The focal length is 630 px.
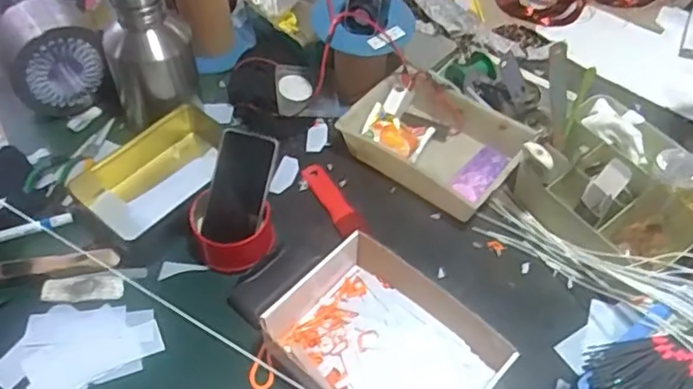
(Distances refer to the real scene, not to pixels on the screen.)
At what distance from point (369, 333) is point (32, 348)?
41.5 centimetres

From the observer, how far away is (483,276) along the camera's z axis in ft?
2.81

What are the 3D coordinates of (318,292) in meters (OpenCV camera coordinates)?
(-0.037, 0.127, 0.805)

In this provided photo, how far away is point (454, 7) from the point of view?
3.638 ft

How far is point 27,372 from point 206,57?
0.61 metres

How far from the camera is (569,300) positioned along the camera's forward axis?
0.82 meters

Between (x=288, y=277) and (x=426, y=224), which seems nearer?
(x=288, y=277)

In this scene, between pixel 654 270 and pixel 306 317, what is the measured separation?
0.43m

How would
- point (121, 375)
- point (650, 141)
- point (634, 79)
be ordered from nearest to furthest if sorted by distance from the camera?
point (121, 375)
point (650, 141)
point (634, 79)

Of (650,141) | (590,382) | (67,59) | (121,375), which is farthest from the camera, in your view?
(67,59)

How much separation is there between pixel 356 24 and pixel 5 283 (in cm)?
60.6

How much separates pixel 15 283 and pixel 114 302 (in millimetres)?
132

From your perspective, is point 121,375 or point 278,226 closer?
point 121,375

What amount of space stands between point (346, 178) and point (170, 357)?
0.36 m

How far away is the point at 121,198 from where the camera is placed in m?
0.89

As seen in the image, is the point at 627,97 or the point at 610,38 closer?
the point at 627,97

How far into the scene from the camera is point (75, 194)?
85.8 cm

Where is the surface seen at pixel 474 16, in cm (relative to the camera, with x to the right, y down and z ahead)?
(22.8, -31.8, 113.5)

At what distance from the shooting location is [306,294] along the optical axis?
79.9 cm

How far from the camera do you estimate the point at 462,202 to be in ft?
2.97

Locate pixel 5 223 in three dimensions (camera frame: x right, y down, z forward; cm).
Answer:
(-46.7, 4.0, 85.3)

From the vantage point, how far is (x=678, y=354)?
0.67 metres

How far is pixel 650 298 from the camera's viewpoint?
0.78 meters
